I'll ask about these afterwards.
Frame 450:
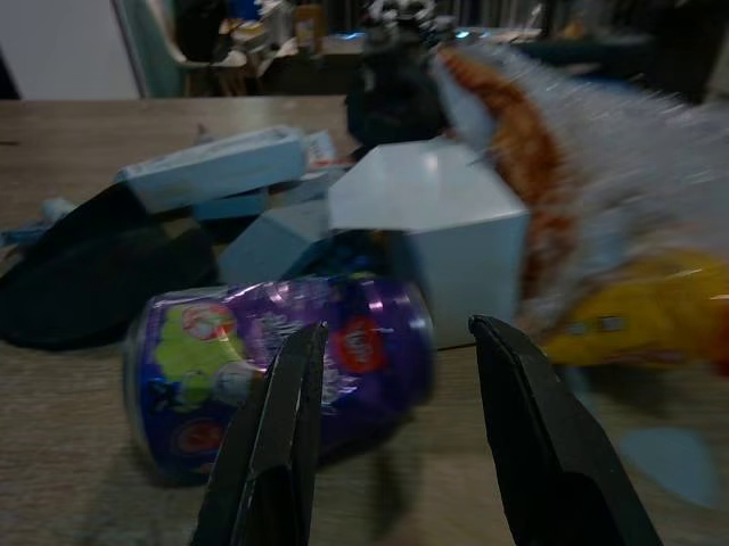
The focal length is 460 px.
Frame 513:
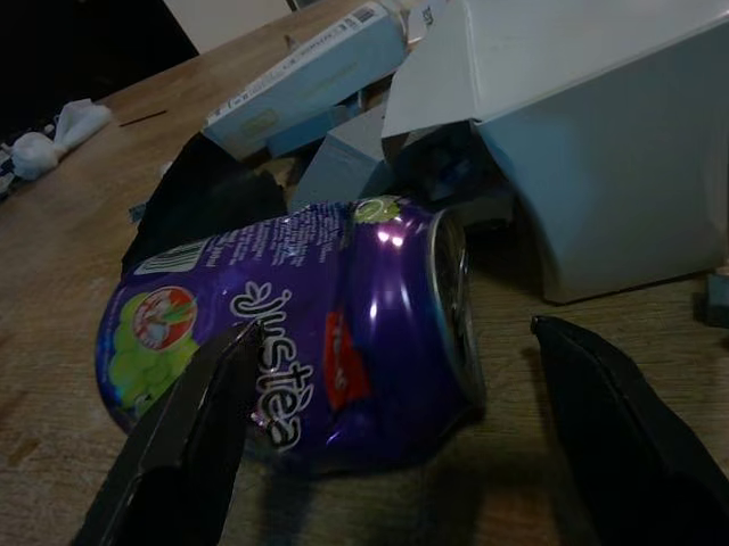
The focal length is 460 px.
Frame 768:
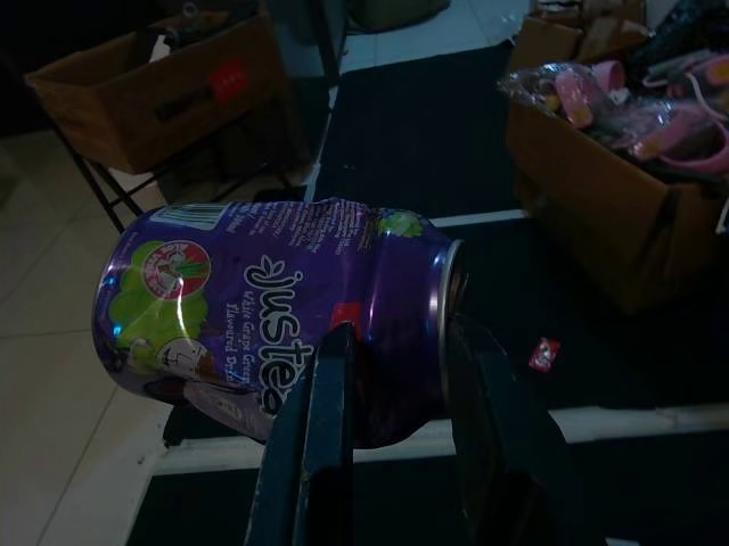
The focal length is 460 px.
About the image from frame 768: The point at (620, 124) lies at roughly 0.85 meters from the camera.
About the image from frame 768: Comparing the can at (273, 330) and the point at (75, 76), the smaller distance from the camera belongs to the can at (273, 330).
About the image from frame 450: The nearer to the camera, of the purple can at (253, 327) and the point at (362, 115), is the purple can at (253, 327).
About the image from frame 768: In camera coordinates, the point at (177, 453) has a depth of 0.92 meters.
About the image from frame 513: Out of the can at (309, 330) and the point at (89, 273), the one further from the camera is the point at (89, 273).
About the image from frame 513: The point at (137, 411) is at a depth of 0.11 meters.
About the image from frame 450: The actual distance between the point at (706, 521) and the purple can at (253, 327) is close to 0.15 meters.
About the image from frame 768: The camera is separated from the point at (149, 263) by 0.12 meters.
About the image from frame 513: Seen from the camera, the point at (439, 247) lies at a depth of 0.11 meters.
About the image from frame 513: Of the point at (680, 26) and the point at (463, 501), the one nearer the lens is the point at (680, 26).
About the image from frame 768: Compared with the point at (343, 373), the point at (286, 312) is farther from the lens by 0.03 meters.
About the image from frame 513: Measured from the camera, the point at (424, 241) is 0.11 meters away.
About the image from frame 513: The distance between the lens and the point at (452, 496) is 0.11 meters.
